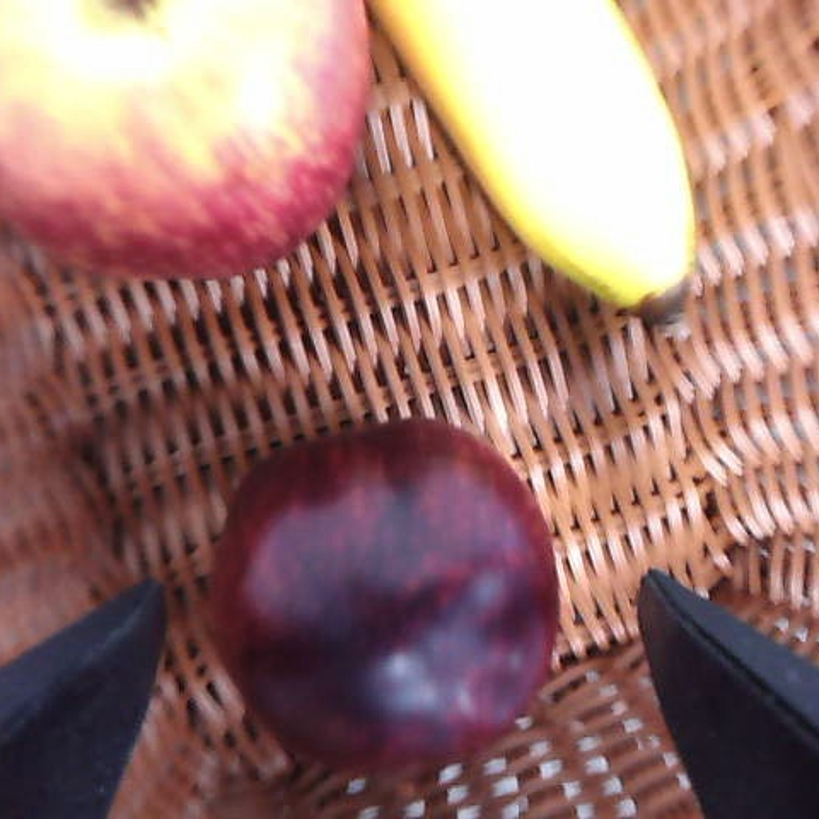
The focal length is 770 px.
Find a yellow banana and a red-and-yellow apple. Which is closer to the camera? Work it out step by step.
Yellow banana: pixel (545, 137), depth: about 13.9 cm
Red-and-yellow apple: pixel (137, 120), depth: about 10.7 cm
Comparison: 10.7 < 13.9
Closer: red-and-yellow apple
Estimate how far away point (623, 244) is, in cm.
14.1
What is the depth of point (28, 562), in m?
0.146
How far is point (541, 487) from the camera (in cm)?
17.9
